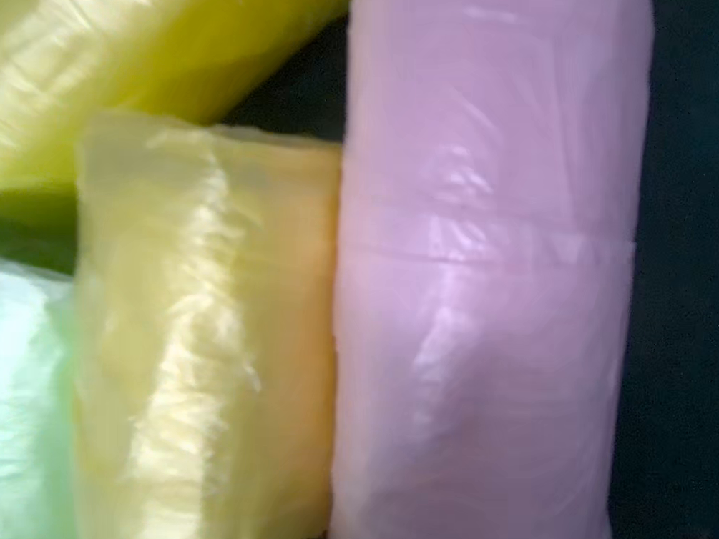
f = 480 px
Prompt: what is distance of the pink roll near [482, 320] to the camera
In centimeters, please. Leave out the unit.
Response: 7

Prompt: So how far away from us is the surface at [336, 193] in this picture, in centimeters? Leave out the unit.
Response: 8

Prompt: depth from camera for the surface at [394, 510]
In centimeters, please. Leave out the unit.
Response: 7

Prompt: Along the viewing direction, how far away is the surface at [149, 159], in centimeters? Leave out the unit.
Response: 8

